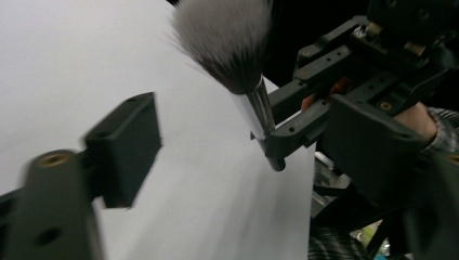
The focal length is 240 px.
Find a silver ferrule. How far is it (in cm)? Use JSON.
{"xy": [252, 102], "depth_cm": 9.0}
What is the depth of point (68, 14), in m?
0.30
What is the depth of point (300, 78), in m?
0.15
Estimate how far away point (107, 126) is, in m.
0.08
